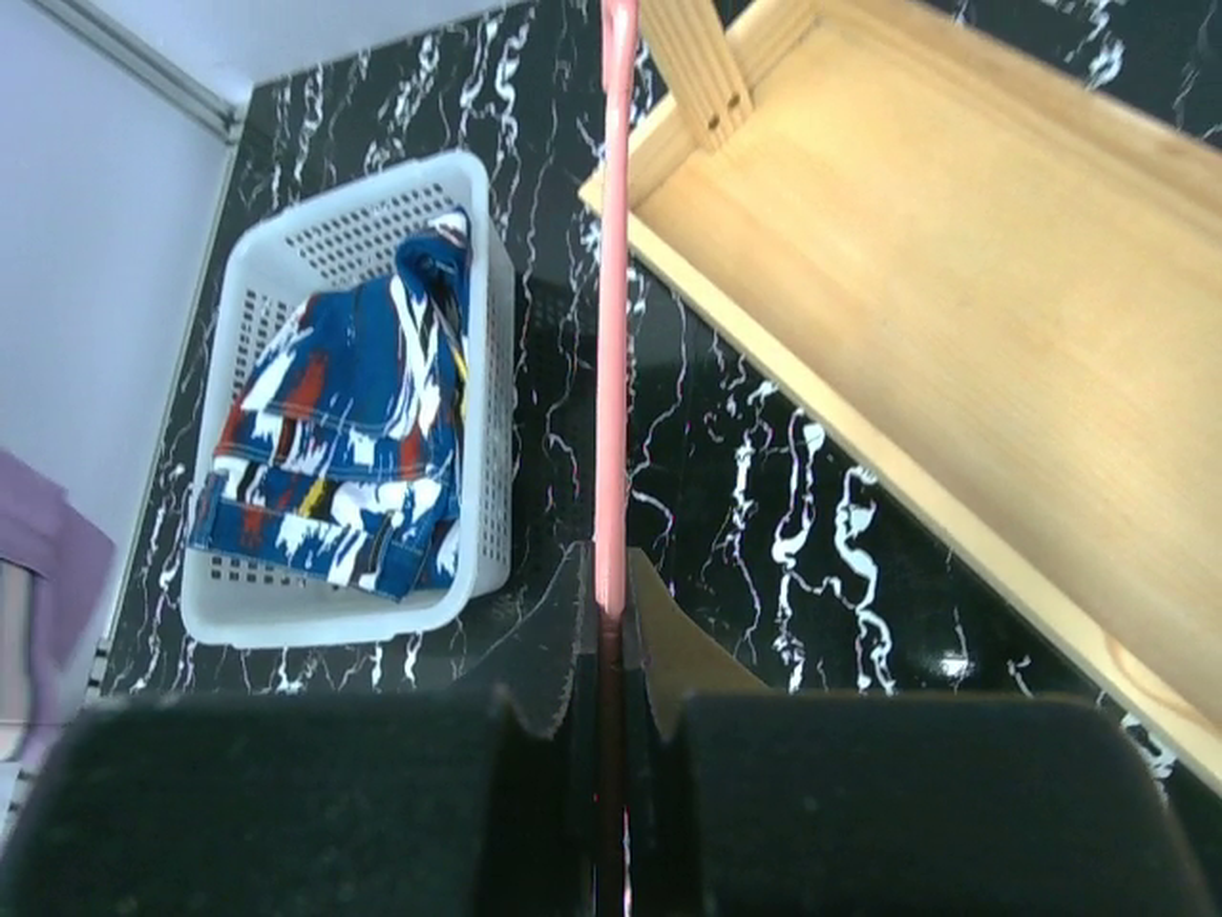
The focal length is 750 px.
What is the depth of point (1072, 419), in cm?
42.1
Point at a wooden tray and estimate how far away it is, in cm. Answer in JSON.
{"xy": [961, 249], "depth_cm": 47.3}
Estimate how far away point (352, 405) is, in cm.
59.4
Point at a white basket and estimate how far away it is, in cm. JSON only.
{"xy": [329, 243], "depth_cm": 62.8}
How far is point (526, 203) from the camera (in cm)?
65.0
